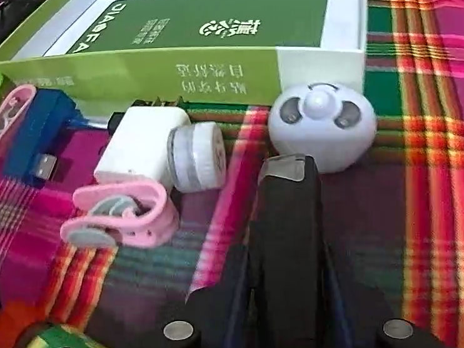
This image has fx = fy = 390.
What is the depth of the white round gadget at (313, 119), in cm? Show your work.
Actual size ≈ 4.5 cm
Opposite edges: (274, 102), (370, 146)
Size in the image = √((370 − 274)² + (146 − 102)²) = 106 px
Distance from the camera = focal length × actual size / size in the image = 390 × 4.5 / 106 = 16.6 cm
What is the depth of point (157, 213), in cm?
13.4
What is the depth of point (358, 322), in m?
0.082
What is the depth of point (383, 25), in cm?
22.8
